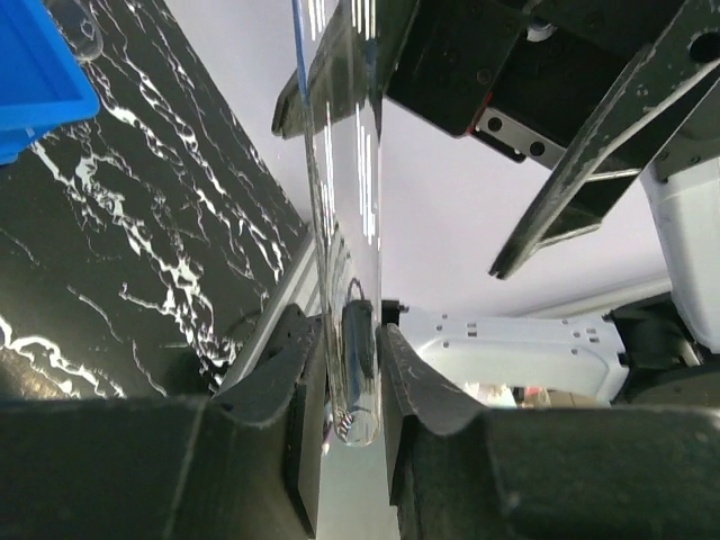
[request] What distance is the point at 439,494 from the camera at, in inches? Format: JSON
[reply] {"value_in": 2.3}
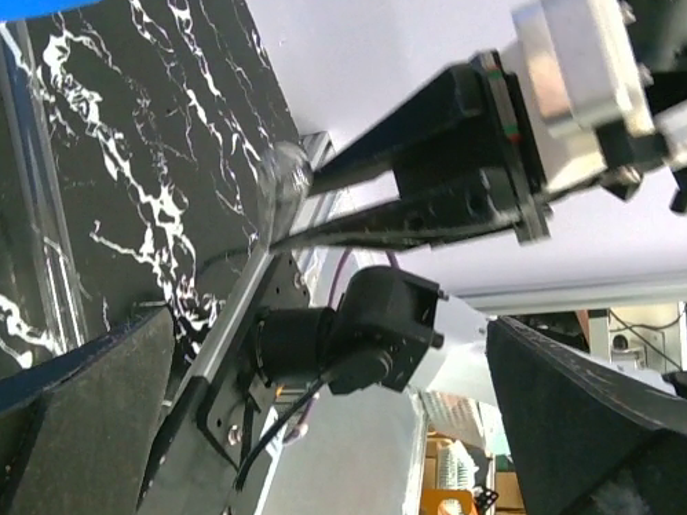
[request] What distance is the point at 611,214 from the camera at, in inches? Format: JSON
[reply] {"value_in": 25.9}
